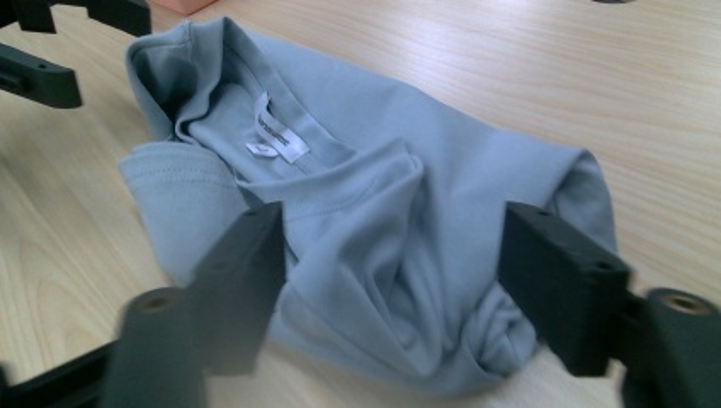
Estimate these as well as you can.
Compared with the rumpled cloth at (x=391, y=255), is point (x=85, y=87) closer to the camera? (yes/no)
No.
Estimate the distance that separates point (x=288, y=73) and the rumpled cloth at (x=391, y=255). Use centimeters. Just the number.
15
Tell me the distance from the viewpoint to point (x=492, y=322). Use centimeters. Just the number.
14
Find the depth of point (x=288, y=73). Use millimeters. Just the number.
238
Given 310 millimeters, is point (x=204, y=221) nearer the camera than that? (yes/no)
Yes.
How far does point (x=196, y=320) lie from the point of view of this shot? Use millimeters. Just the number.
61
